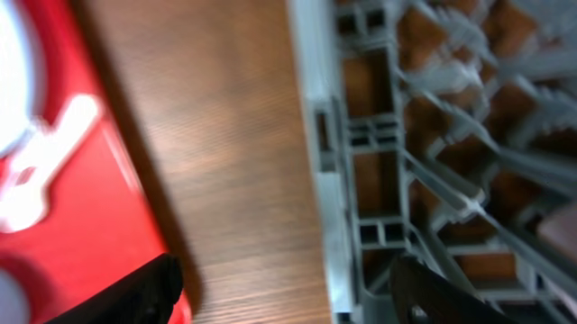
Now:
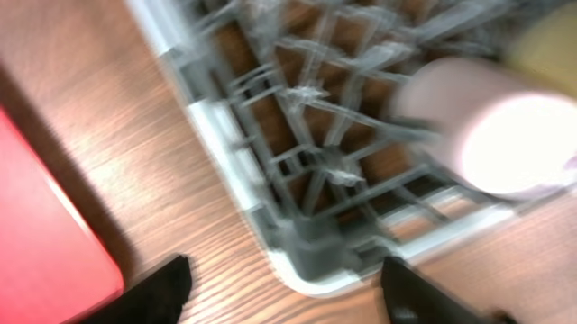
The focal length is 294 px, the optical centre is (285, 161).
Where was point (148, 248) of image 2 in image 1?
[220, 290]
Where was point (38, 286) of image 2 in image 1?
hidden
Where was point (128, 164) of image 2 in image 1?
[222, 204]
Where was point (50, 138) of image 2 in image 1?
[150, 158]
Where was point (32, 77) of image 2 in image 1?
[147, 94]
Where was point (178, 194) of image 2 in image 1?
[267, 248]
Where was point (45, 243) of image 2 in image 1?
[123, 256]
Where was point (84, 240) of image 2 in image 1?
hidden
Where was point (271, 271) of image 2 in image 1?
out of view
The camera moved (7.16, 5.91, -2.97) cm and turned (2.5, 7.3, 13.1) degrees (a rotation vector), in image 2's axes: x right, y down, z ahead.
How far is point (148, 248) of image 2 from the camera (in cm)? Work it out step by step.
Same point in image 1: (220, 290)
Lens distortion: small
Corrected for the turn = (220, 290) rotated by (-2.5, -7.3, -13.1) degrees = (212, 326)
Parallax in y = 326 - 248 = 78 px
Pixels from centre = 326 - 161 = 165 px
Depth = (focal length · move down - pixels from centre · move ahead) / parallax = (294 · 5.91 - 165 · (-2.97)) / 78 = (1737.54 - (-490.05)) / 78 = 2227.59 / 78 = 28.6 cm
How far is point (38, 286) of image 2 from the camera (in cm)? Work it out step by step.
Same point in image 1: hidden, so can't triangulate
Depth ≈ 28.9 cm
